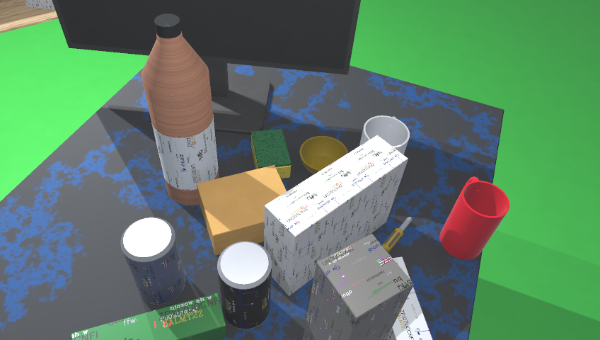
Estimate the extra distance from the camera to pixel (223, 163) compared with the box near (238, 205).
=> 128 mm
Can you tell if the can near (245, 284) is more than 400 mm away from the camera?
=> Yes
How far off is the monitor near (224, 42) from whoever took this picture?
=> 835 mm
